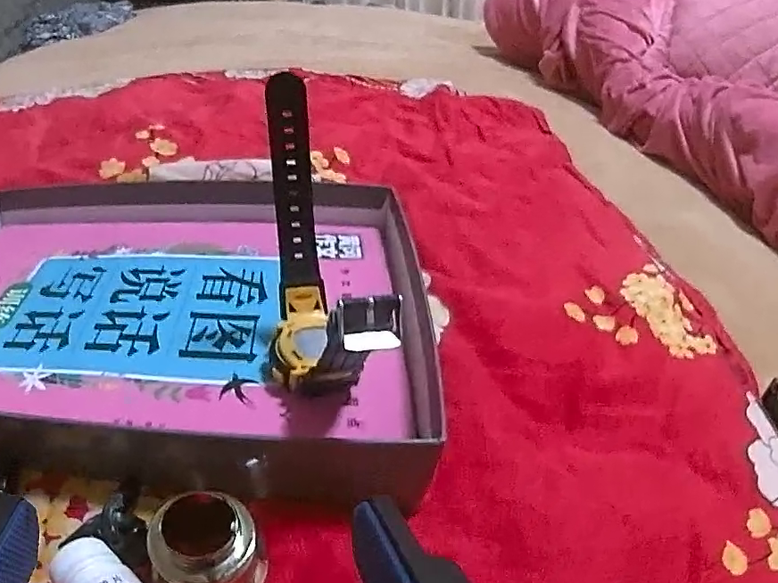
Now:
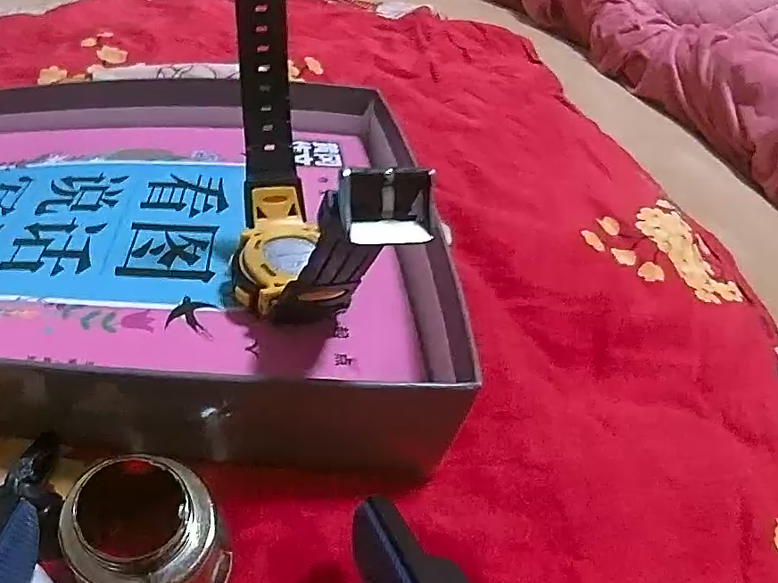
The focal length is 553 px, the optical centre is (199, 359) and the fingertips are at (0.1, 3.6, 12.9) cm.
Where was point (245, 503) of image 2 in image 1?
[278, 528]
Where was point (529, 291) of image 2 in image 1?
[514, 360]
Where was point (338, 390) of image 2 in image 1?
[342, 446]
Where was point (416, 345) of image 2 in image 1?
[409, 410]
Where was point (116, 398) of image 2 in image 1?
[183, 451]
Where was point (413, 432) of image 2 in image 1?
[401, 477]
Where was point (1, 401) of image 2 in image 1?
[92, 452]
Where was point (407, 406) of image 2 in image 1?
[395, 457]
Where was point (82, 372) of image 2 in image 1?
[155, 432]
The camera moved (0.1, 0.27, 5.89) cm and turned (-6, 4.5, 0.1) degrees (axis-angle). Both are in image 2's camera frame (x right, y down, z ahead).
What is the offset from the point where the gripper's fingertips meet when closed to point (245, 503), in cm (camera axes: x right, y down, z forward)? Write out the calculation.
In image 1: (278, 528)
Lens distortion: too large to triangulate
Estimated depth ~ 14.8 cm
Right of the camera ~ 1.3 cm
Down from the camera ~ 4.0 cm
From the fingertips = (right, down, depth) - fingertips = (1.3, 4.0, 14.8) - (0.1, 3.6, 12.9) = (1.2, 0.4, 1.9) cm
Between the fingers? no
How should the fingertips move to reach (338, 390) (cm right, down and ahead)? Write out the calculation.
In image 1: (342, 446)
Lens distortion: small
Corrected for the turn = (342, 446) rotated by (6, -4.5, -0.1) degrees = (295, 386)
Disparity in x = 295 - 338 = -43 px
Pixels from centre = 295 - 199 = 96 px
Depth = (focal length * move right - pixels from centre * move ahead) / disparity = (553 * 0.1 - 96 * 5.89) / (-43) = (55.3 - 565.44) / (-43) = -510.14 / (-43) = 11.9 cm
Right of the camera = (x - centre x) * depth / focal length = (338 - 199) * 11.9 / 553 = 3.0 cm
Down from the camera = (y - centre y) * depth / focal length = (390 - 359) * 11.9 / 553 = 0.7 cm
From the fingertips = (right, down, depth) - fingertips = (3.0, 0.7, 11.9) - (0.1, 3.6, 12.9) = (2.9, -2.9, -1.0) cm
Between the fingers? no
